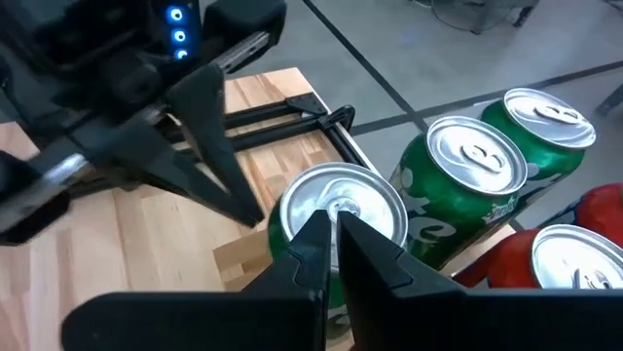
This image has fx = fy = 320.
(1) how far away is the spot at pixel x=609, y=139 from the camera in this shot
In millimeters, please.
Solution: about 1984 mm
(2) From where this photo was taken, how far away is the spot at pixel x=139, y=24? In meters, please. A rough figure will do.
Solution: about 0.15 m
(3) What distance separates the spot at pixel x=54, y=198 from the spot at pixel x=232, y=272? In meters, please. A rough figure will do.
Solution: about 0.12 m
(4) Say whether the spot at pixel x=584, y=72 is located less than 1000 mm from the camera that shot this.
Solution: no
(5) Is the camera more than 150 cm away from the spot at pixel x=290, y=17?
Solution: yes
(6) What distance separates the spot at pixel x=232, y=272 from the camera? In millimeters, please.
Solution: about 236 mm
